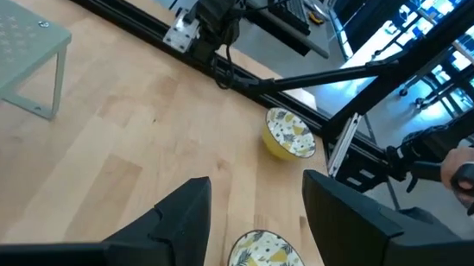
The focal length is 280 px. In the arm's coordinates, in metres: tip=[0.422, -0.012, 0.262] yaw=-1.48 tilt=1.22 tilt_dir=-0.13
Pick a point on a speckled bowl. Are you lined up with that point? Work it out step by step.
Speckled bowl: pixel (265, 262)
Spot straight below the gripper: below the picture
Gap right in the picture ≈ 0.182 m
Gap up in the picture ≈ 0.085 m
Picture right, in the arm's axes = (cos(yaw), sin(yaw)) = (cos(-1.48), sin(-1.48)) = (0.091, -0.996)
Picture up, in the arm's axes = (-sin(yaw), cos(yaw)) = (0.996, 0.091)
Move = gap right × picture right + gap up × picture up = 0.182 × (0.091, -0.996) + 0.085 × (0.996, 0.091) = (0.101, -0.174) m
Target = tip + move = (0.422, -0.012) + (0.101, -0.174) = (0.523, -0.186) m
Distance to move = √(0.101² + (-0.174)²) = 0.201 m
Lined up (within 0.02 m)? 0.201 ≥ 0.02, so no
